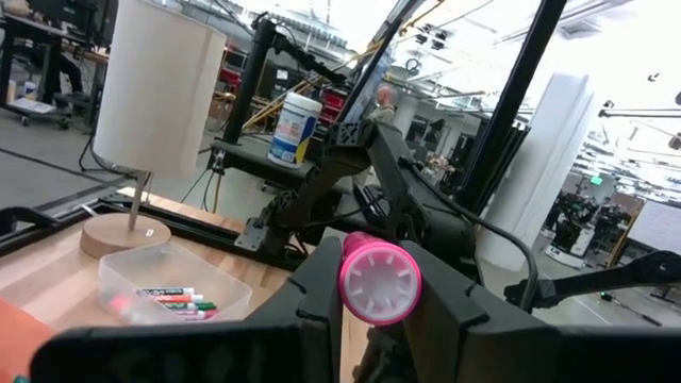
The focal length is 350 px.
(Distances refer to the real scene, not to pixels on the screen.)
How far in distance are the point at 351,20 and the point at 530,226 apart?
11.461 feet

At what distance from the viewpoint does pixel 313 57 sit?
45.85 inches

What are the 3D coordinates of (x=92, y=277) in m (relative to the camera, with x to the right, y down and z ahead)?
(-0.379, 0.124, 0.514)

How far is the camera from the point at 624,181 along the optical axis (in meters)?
4.756

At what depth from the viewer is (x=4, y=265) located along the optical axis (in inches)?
18.71

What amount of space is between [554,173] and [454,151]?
1.495 meters

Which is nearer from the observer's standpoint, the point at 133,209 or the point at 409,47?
the point at 133,209

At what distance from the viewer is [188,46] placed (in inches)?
19.69

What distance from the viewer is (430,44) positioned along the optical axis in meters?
4.872

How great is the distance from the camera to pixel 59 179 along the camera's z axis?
2513 millimetres

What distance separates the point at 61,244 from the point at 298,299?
67.2cm

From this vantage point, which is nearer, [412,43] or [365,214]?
[365,214]

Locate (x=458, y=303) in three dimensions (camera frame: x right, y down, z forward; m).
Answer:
(0.022, 0.021, 0.067)

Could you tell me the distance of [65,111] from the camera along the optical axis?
11.665 ft

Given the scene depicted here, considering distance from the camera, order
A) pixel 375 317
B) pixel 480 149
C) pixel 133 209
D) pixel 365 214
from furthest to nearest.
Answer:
1. pixel 365 214
2. pixel 480 149
3. pixel 133 209
4. pixel 375 317

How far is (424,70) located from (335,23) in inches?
56.15

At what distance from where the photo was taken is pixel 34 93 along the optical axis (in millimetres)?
3547
